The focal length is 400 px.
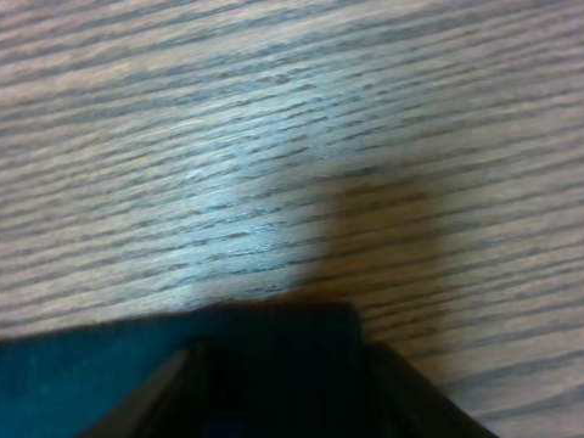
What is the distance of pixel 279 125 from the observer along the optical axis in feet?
0.318

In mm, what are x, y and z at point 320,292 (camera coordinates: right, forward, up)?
(7, 98, -18)

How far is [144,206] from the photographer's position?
0.100 meters

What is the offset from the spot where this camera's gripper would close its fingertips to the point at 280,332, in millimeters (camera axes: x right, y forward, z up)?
(-1, 2, 6)

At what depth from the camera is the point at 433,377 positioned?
98 mm

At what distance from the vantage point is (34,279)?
0.339 feet

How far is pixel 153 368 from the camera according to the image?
0.101 meters

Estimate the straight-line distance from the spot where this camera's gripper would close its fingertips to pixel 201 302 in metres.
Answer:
0.025

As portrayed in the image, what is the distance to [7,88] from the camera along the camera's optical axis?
3.99 inches

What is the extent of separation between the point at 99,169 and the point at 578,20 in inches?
4.76

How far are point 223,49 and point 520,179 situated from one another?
0.257 feet

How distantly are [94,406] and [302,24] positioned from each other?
112 millimetres

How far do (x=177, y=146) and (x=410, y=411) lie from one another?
7.7 cm

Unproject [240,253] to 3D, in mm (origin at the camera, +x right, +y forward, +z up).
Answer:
(-13, 99, -9)

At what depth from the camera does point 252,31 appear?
9.6cm

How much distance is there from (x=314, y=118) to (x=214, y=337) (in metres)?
0.060

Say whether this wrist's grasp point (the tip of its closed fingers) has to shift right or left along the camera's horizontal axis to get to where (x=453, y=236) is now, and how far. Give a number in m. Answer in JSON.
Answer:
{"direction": "right", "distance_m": 0.041}

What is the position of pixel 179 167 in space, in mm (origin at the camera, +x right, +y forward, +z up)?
(-28, 99, 13)

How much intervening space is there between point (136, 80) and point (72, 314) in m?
0.064

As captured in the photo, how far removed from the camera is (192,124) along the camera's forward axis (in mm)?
99

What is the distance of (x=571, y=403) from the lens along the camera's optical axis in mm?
96
